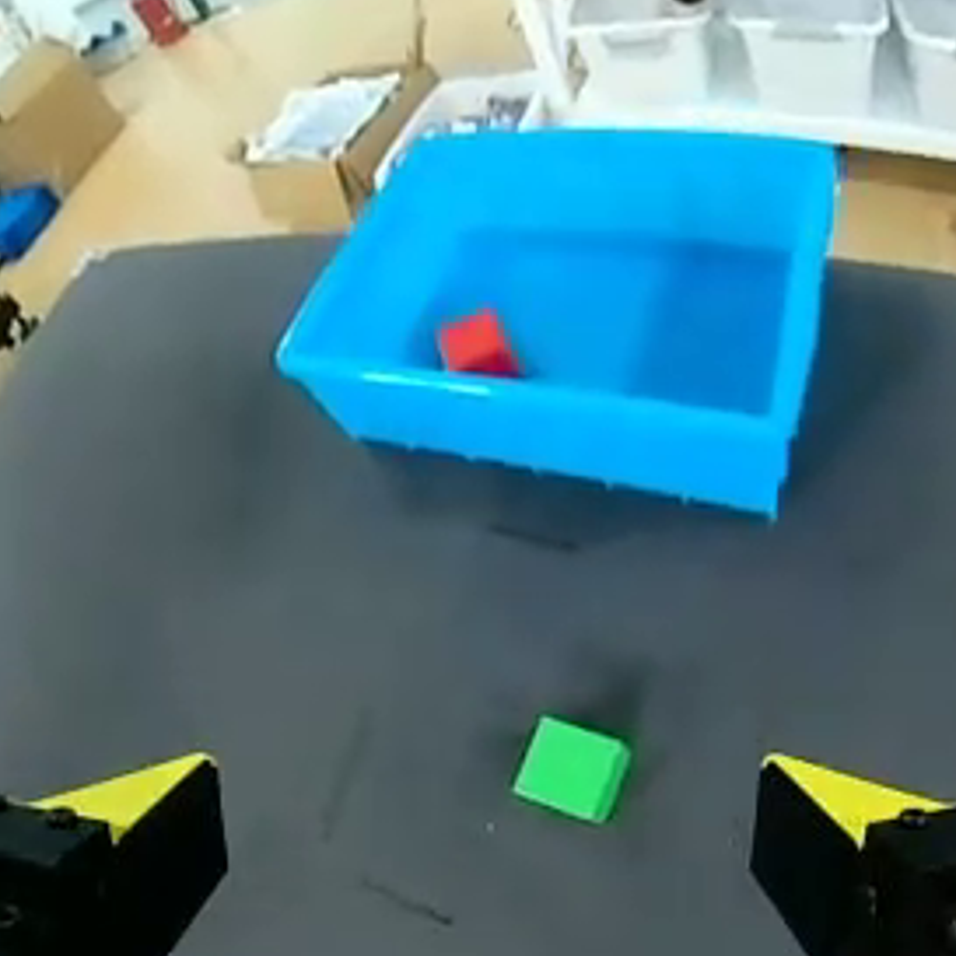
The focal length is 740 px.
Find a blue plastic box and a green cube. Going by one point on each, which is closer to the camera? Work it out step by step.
Blue plastic box: pixel (649, 260), depth ≈ 37.0 cm
Green cube: pixel (572, 775), depth ≈ 23.7 cm
Comparison: 23.7 < 37.0
Closer to the camera: green cube
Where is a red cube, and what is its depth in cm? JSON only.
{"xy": [470, 341], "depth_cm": 34.0}
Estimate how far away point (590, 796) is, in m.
0.232
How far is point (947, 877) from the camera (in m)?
0.065
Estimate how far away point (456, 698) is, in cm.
29.3
